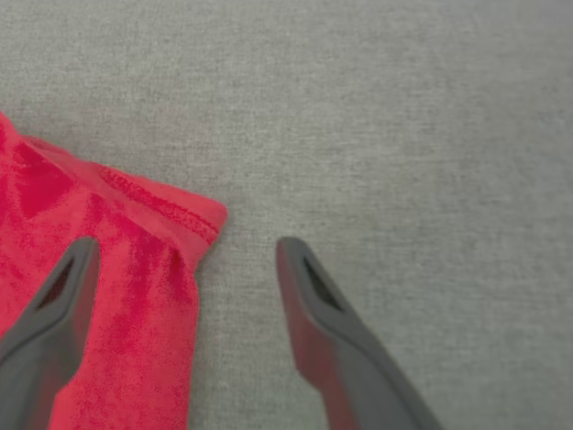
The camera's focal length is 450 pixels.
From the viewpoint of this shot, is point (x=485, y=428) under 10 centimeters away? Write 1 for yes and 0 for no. 0
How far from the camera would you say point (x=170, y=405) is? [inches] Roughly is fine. roughly 6 inches
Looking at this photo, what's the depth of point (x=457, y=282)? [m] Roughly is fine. roughly 0.18 meters
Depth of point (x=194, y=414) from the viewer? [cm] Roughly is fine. roughly 15 centimeters
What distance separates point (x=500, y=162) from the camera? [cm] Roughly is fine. roughly 21 centimeters
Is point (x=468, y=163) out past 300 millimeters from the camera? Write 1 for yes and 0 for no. 0
